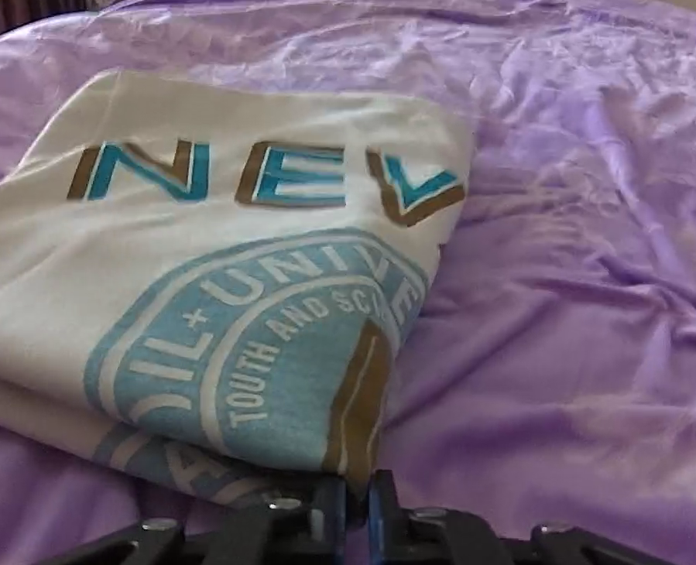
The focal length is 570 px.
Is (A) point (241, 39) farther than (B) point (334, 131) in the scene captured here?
Yes

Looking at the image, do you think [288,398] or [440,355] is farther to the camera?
[440,355]

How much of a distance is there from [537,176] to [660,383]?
0.637ft

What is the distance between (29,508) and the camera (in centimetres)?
16.3

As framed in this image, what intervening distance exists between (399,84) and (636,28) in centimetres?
61.9

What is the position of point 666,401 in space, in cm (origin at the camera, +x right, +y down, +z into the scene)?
(13.3, 4.7, 21.5)

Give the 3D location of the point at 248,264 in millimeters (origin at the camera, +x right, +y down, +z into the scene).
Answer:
(-32, -6, 184)

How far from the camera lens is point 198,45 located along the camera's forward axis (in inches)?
20.69

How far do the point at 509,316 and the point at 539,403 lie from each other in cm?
4.8

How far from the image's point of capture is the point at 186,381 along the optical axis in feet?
0.489

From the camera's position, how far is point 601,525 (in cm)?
16.9

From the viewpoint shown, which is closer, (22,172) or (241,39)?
(22,172)

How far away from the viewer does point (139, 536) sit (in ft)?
0.258

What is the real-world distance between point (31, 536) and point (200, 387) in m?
0.083

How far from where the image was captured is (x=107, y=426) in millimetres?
160

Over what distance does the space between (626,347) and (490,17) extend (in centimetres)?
65.0

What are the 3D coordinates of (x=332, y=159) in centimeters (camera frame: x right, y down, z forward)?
(-0.7, -5.9, 27.3)

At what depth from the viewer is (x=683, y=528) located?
0.542ft

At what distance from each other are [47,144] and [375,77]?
0.295 m

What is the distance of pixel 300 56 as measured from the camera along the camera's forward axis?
1.671 feet

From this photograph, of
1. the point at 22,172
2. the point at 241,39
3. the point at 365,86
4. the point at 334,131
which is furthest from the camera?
the point at 241,39

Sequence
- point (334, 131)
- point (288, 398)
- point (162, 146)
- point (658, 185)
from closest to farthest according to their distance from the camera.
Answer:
point (288, 398) < point (162, 146) < point (334, 131) < point (658, 185)

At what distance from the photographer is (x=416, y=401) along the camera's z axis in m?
0.213
